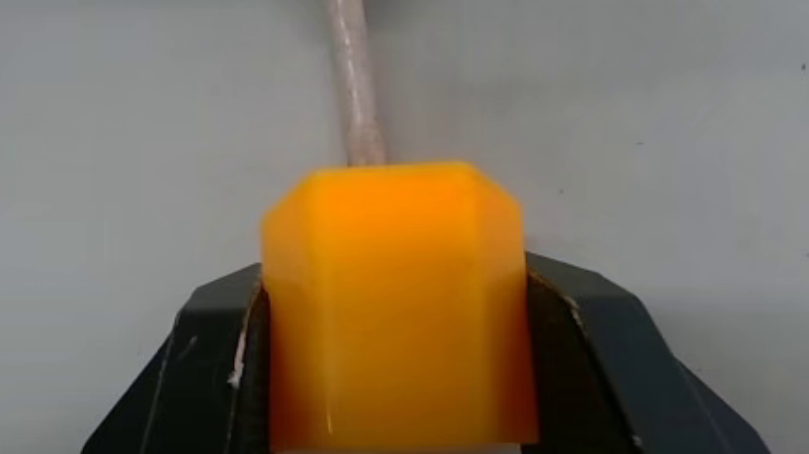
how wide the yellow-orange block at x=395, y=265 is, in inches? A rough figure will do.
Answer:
The yellow-orange block at x=395, y=265: about 1 inch.
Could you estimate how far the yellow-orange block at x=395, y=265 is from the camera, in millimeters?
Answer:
78 millimeters, roughly.
